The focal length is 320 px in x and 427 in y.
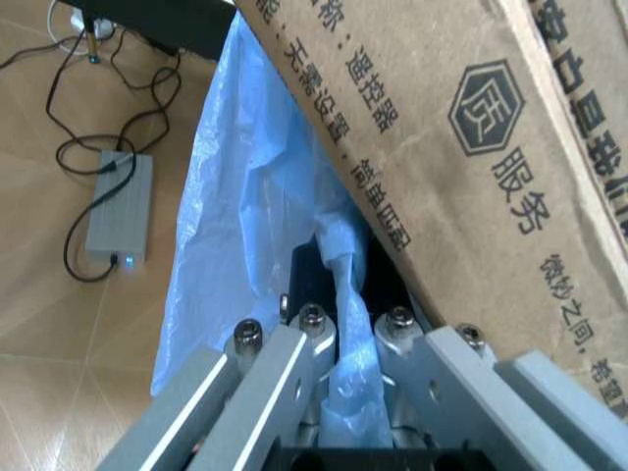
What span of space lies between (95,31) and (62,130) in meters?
0.300

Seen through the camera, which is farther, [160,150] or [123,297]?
[160,150]

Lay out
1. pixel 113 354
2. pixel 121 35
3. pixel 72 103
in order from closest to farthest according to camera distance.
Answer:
1. pixel 113 354
2. pixel 72 103
3. pixel 121 35

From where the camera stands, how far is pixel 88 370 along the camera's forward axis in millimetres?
721

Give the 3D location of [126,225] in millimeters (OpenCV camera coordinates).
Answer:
(-488, -24, 842)

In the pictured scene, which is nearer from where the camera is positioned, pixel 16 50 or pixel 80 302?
pixel 80 302

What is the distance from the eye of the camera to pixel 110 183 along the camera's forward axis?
870mm

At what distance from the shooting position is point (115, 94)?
103.6 cm

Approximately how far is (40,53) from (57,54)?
0.137 feet

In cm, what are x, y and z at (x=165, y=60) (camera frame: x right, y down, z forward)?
(-53.2, -48.9, 116.7)

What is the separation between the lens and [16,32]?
100.3 cm

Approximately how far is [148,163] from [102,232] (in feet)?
0.663

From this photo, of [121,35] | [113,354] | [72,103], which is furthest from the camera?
[121,35]

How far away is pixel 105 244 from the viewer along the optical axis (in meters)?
0.806

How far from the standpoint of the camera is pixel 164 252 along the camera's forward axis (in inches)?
34.94

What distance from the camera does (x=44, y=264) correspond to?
2.545 ft

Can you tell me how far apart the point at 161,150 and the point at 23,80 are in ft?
1.360

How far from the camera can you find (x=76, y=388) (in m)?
0.701

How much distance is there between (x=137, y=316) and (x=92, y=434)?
20.9 cm

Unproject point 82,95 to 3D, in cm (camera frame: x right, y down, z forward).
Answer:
(-71.3, -33.3, 99.3)

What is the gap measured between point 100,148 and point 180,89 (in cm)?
31.9

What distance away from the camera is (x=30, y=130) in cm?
89.5
